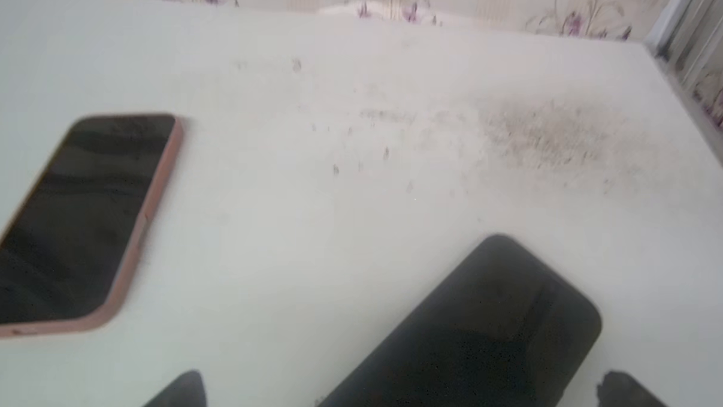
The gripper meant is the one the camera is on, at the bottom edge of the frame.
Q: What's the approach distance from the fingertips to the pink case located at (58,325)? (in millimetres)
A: 80 millimetres
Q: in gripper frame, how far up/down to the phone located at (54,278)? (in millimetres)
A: 56 millimetres down
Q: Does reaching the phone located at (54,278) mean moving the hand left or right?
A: Left
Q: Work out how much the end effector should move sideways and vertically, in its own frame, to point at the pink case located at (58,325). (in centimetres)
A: 16.7 centimetres left and 6.8 centimetres down
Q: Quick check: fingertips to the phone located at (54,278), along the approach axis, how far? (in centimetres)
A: 9.9 centimetres
